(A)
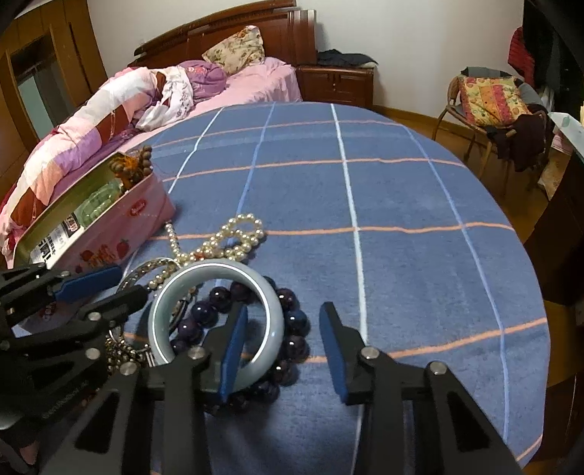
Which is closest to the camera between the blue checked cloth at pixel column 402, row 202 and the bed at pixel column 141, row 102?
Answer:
the blue checked cloth
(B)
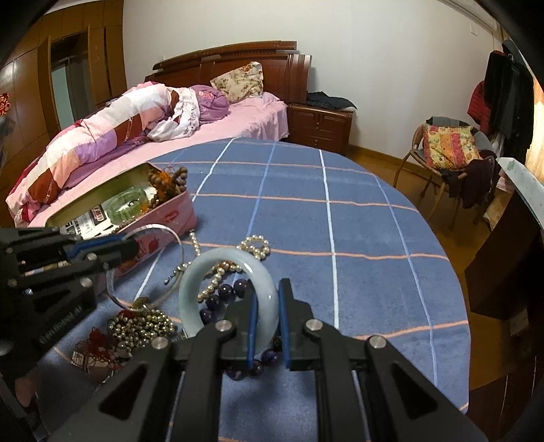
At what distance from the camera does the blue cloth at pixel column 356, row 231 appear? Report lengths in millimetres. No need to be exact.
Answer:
around 225mm
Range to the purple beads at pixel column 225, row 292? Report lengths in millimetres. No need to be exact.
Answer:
around 166mm
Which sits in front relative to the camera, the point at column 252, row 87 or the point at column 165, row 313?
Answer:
the point at column 165, row 313
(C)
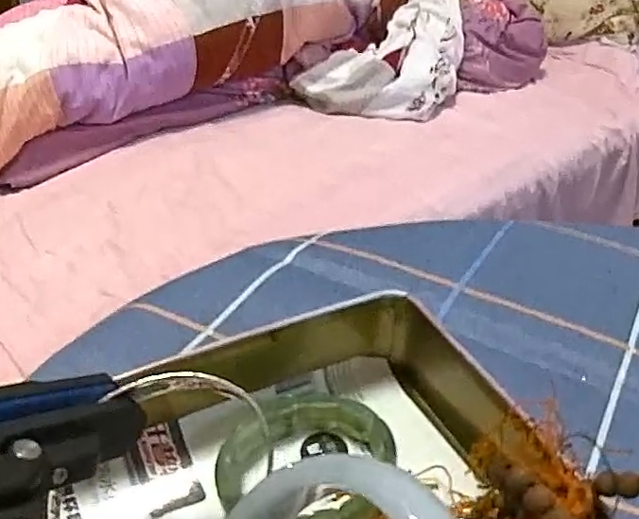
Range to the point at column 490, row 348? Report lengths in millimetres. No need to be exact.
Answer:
around 257mm
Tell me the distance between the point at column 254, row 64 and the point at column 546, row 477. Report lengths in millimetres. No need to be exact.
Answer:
around 911mm
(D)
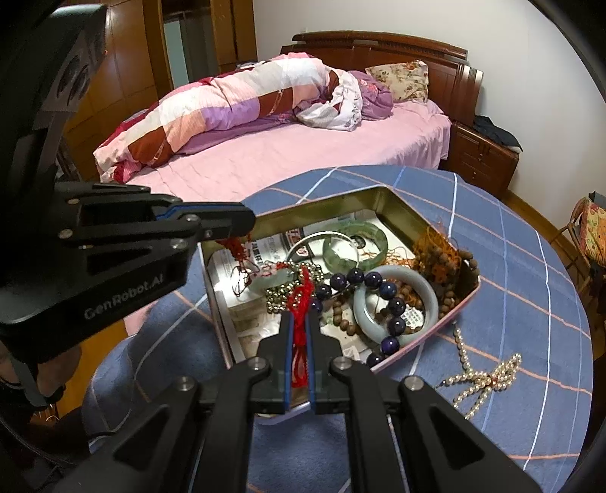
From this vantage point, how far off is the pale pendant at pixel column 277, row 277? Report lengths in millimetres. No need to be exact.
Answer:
around 185mm
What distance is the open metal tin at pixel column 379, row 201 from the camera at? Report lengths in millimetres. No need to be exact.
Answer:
around 244mm
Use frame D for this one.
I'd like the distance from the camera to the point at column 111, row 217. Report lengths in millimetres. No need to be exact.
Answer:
around 94mm
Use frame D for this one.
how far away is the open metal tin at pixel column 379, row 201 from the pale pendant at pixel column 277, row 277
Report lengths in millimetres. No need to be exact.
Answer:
around 147mm
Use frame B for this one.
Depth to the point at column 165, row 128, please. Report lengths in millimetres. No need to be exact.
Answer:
around 871mm
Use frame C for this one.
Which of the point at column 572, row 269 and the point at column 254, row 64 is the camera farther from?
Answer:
the point at column 254, row 64
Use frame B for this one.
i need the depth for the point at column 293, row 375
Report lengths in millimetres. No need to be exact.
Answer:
around 123mm
